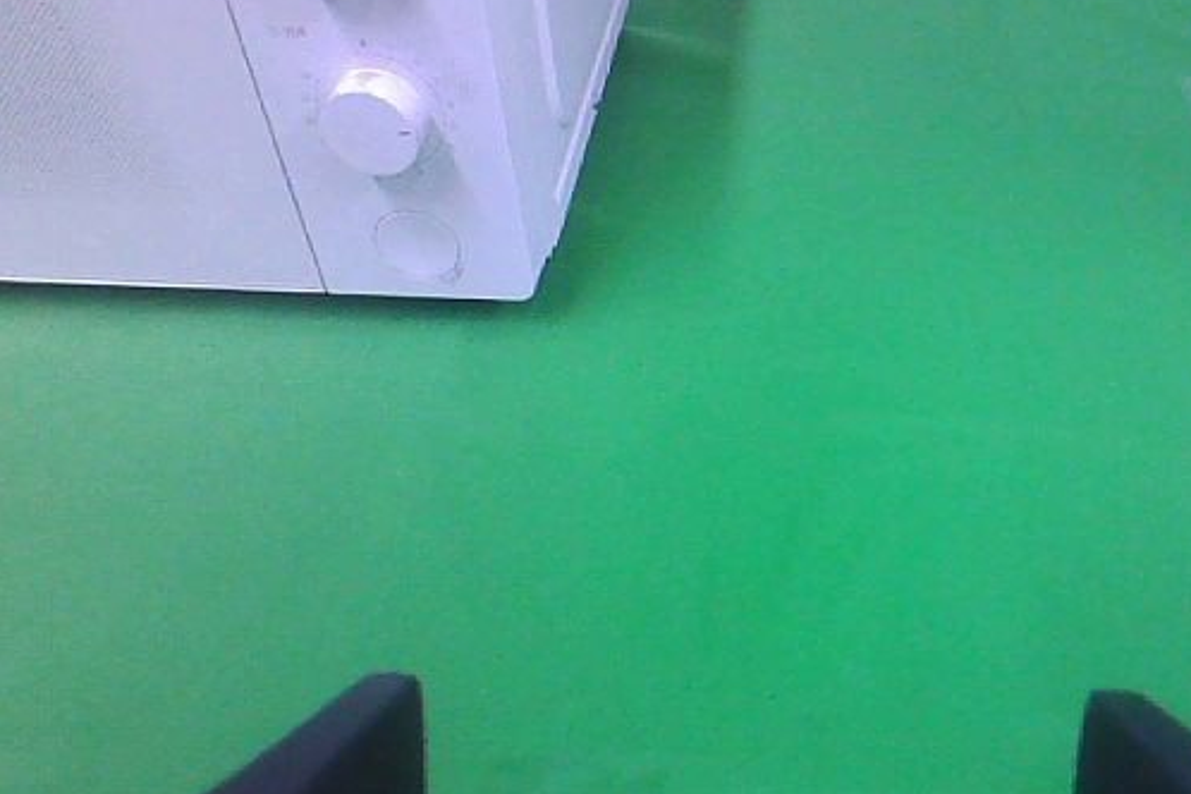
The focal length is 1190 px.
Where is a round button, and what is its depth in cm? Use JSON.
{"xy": [374, 120], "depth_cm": 43.9}
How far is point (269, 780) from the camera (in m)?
0.09
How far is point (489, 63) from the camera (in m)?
0.44
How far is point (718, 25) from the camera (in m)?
0.72
